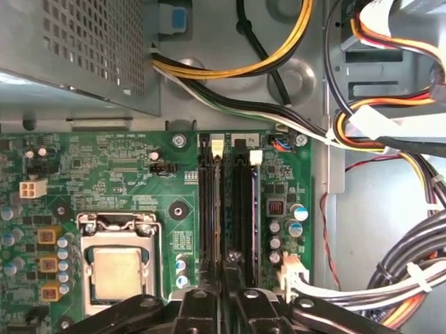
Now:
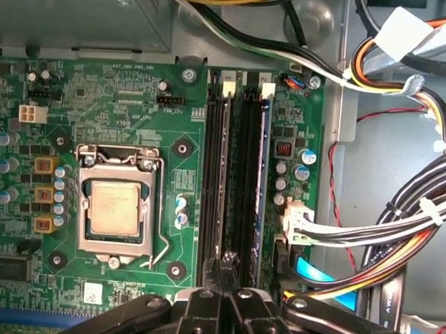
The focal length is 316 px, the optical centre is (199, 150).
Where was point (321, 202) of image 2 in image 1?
[316, 255]
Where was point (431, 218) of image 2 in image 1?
[419, 285]
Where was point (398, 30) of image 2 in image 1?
[368, 120]
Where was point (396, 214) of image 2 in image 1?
[386, 278]
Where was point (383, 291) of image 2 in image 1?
out of view
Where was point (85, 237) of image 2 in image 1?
[91, 303]
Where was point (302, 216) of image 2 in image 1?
[297, 276]
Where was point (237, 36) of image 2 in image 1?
[223, 103]
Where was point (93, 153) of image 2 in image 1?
[93, 222]
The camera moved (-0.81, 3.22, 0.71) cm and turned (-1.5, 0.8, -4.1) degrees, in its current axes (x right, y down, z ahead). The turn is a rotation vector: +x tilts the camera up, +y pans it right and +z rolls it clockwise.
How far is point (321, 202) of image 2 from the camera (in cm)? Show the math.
Match in image 1: (316, 255)
Lens distortion: small
Corrected for the turn = (316, 255) rotated by (1.5, -0.8, 4.1) degrees = (303, 253)
Disparity in y = 253 - 202 = 51 px
Pixels from centre = 253 - 150 = 103 px
Depth = (focal length * move down - pixels from centre * move ahead) / disparity = (316 * 3.22 - 103 * 0.71) / 51 = (1017.52 - 73.13) / 51 = 944.39 / 51 = 18.5 cm
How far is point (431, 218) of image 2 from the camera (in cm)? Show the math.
Match in image 1: (419, 285)
Lens distortion: small
Corrected for the turn = (419, 285) rotated by (1.5, -0.8, 4.1) degrees = (400, 289)
Disparity in y = 289 - 218 = 71 px
Pixels from centre = 289 - 150 = 139 px
Depth = (focal length * move down - pixels from centre * move ahead) / disparity = (316 * 3.22 - 139 * 0.71) / 71 = (1017.52 - 98.69) / 71 = 918.83 / 71 = 12.9 cm
